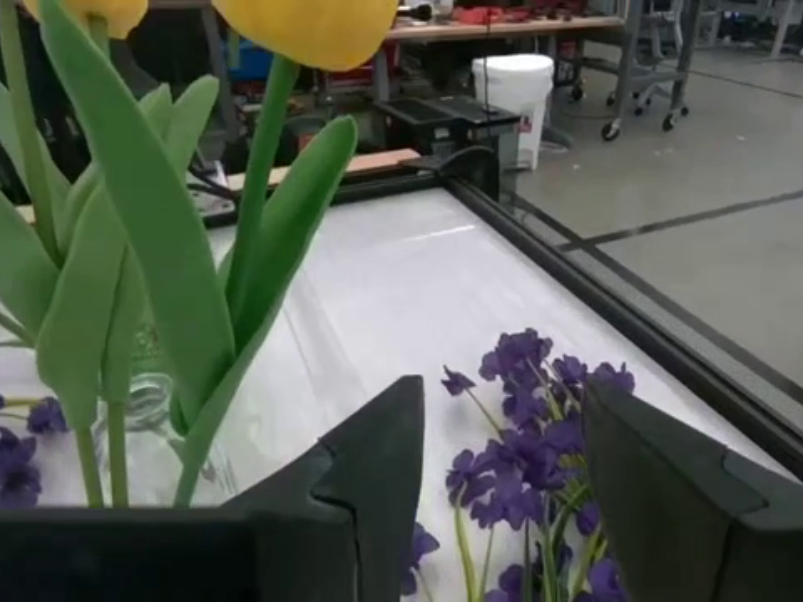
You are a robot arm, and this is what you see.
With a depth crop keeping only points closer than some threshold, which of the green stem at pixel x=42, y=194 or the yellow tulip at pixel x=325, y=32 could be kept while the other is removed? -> the yellow tulip
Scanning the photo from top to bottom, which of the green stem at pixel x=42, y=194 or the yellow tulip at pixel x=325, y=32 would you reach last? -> the green stem
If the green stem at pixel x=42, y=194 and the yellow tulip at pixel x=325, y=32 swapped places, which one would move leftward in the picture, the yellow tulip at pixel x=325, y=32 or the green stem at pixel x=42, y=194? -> the yellow tulip
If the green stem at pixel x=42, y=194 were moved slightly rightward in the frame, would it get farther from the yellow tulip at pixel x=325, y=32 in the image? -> no
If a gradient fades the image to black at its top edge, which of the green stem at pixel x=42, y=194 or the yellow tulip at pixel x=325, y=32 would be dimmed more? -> the yellow tulip
